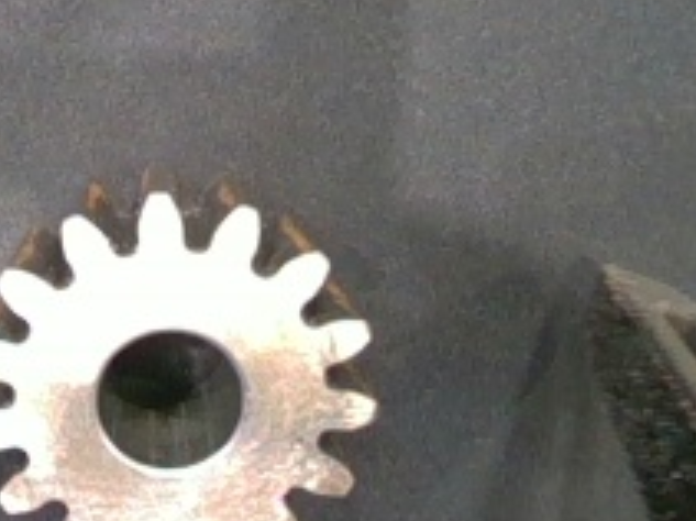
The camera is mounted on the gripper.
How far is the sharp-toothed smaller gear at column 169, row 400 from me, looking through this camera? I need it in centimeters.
12.1 cm or so.
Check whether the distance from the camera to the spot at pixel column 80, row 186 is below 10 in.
yes
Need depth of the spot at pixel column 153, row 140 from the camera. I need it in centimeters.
About 12.5 cm from the camera.
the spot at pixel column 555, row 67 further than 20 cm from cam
no
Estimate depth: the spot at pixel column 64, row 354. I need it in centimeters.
Looks like 10.2 cm.
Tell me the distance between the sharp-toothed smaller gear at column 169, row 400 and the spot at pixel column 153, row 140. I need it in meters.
Estimated: 0.030 m.
